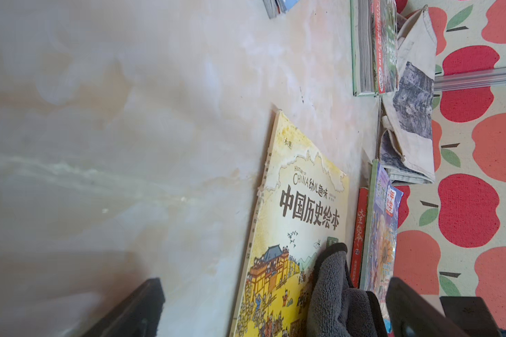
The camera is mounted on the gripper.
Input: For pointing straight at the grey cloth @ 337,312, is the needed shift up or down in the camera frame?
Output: Down
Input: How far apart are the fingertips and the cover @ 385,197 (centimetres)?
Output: ~41.4cm
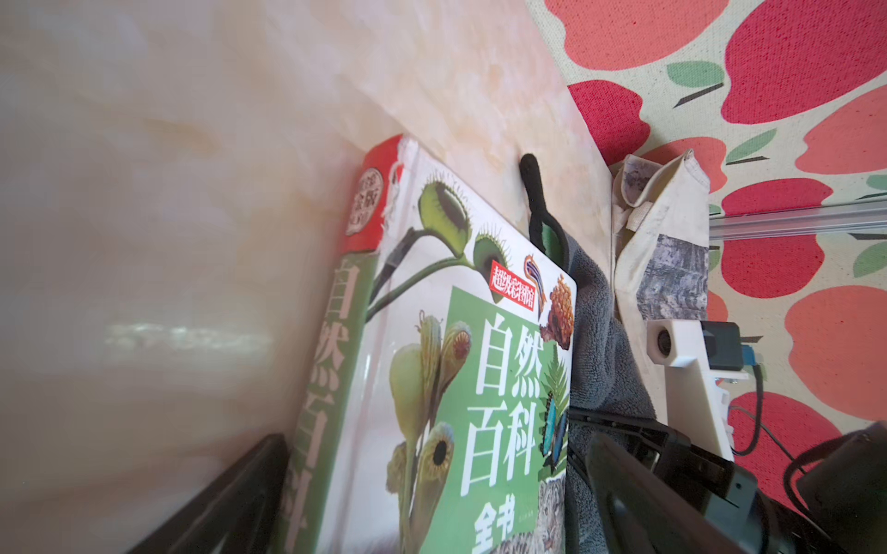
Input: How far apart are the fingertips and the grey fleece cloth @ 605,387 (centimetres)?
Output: ~16.5cm
